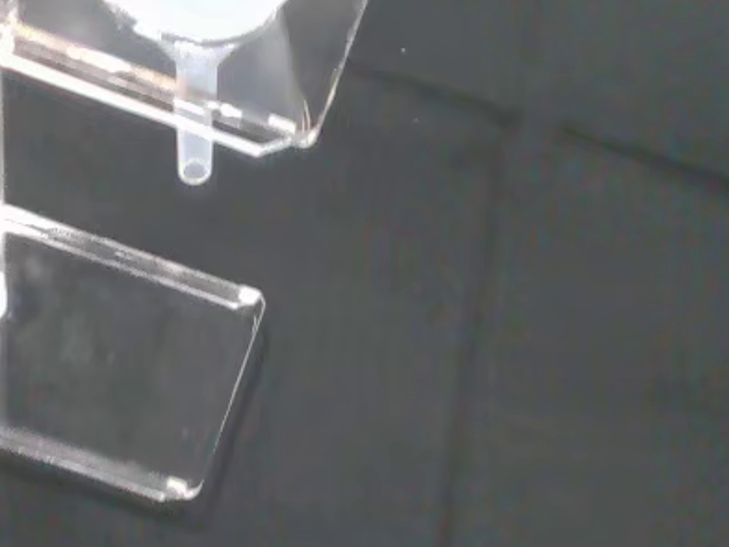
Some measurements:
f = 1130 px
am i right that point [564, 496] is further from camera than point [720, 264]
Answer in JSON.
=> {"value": false}
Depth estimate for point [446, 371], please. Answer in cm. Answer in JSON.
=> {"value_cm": 47}
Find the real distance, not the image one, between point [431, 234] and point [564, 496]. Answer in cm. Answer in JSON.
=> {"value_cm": 13}
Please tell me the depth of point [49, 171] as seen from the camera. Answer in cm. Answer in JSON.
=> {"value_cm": 47}
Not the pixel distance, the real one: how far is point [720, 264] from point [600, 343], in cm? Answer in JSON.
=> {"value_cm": 9}
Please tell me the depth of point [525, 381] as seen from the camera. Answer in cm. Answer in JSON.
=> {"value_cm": 48}
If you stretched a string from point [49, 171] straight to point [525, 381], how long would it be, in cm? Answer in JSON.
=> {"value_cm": 22}
